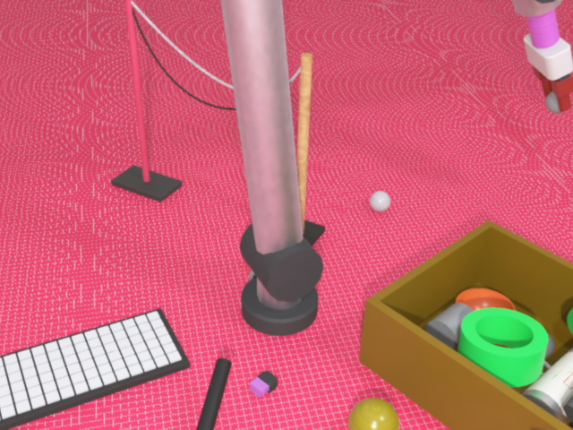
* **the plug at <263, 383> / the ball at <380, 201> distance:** 49.6 centimetres
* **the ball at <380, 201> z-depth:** 137.3 centimetres
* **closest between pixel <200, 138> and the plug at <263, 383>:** The plug at <263, 383>
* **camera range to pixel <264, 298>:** 110.8 centimetres
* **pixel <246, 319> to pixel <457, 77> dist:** 111.2 centimetres
